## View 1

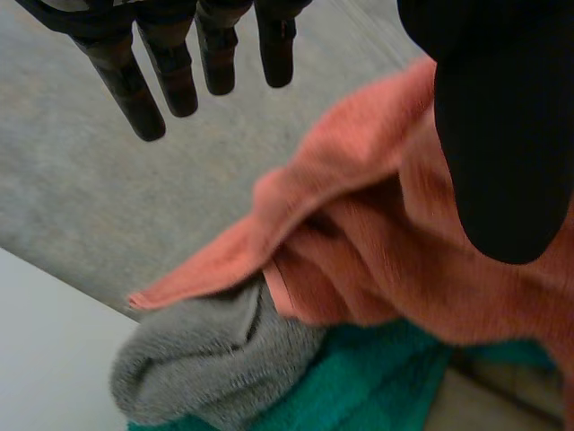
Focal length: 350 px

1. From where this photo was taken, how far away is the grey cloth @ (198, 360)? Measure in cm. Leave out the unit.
19
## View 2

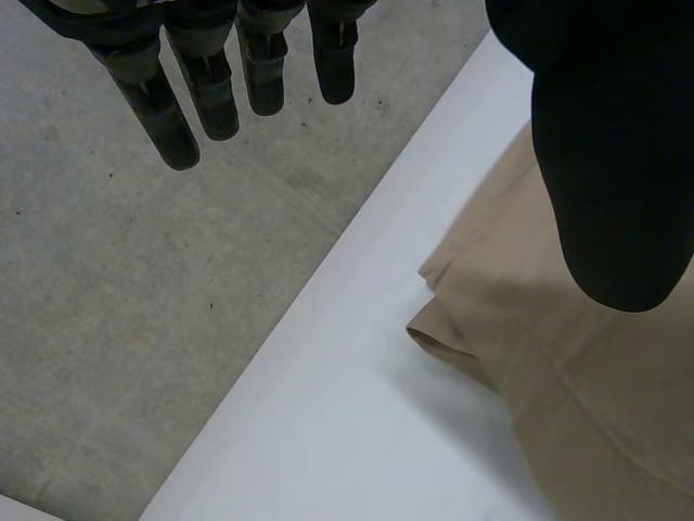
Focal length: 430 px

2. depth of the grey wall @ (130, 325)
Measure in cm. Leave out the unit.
61
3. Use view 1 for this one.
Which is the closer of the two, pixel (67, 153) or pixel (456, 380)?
pixel (456, 380)
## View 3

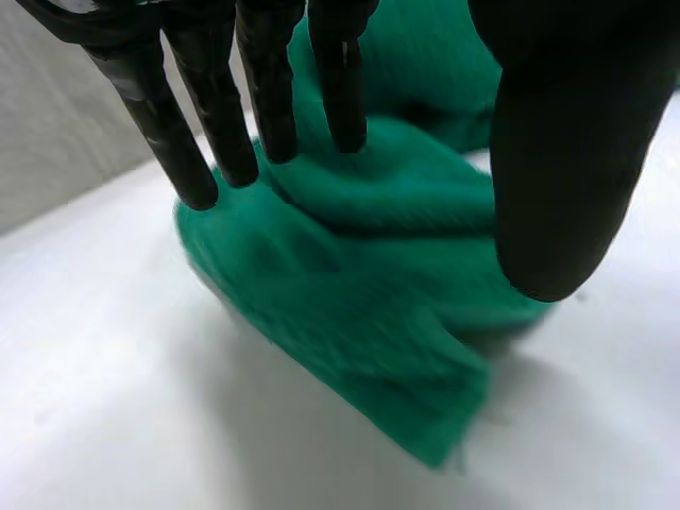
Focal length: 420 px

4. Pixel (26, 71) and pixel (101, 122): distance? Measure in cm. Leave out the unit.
10
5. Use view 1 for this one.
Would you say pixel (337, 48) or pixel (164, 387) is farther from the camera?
pixel (337, 48)
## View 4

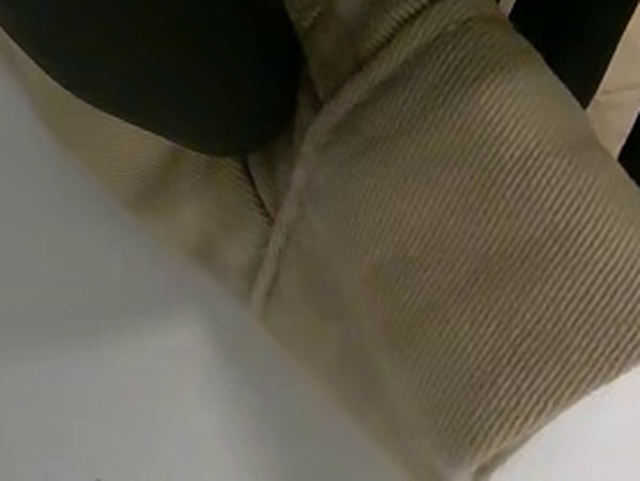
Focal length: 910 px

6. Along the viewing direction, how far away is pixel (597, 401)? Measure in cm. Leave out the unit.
18
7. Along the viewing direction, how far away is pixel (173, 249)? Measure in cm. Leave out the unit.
14
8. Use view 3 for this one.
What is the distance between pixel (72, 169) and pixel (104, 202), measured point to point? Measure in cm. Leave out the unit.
14
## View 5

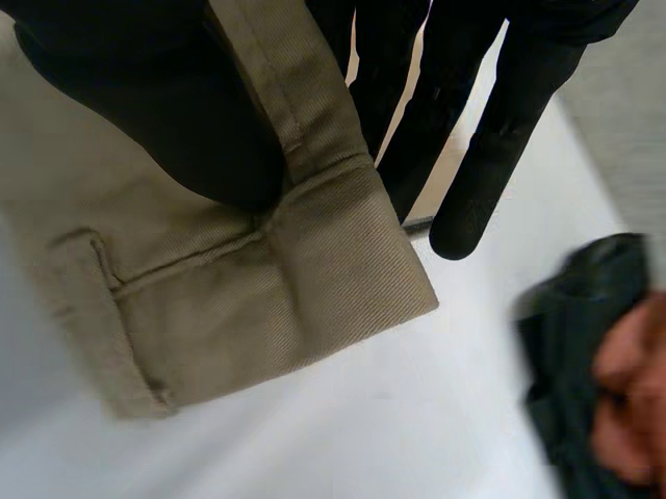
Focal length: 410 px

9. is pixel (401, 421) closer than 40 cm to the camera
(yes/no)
Yes
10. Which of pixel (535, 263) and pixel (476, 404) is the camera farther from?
pixel (535, 263)
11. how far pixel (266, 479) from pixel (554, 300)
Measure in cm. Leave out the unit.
24
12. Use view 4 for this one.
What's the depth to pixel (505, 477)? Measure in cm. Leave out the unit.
16
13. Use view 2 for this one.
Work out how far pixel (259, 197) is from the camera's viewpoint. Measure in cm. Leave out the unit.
65
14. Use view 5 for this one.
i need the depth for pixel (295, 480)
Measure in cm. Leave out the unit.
17
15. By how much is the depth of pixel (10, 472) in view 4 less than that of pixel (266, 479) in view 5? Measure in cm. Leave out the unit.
4
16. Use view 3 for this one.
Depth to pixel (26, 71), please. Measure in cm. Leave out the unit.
55
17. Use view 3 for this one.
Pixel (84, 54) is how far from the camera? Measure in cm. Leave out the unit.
59
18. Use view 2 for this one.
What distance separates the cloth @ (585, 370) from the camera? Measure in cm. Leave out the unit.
19
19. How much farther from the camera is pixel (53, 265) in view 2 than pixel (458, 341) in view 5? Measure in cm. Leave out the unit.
30
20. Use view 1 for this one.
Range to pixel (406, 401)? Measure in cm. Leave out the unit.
17
